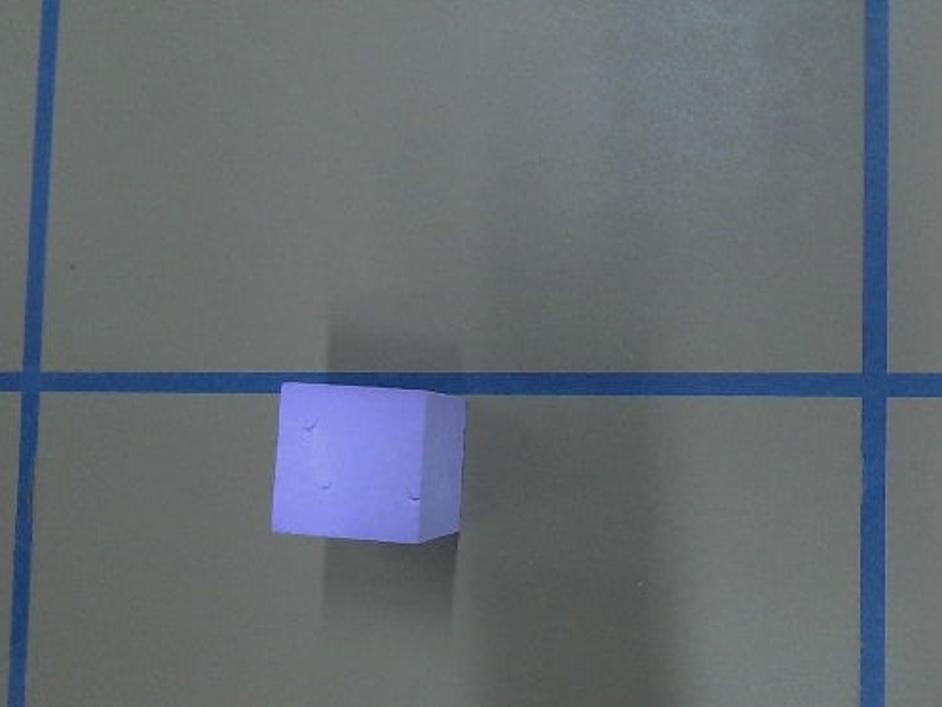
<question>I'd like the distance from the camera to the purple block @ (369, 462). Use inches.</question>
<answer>Approximately 13.6 in.</answer>
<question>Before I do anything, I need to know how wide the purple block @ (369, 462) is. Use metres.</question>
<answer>Approximately 0.081 m.</answer>
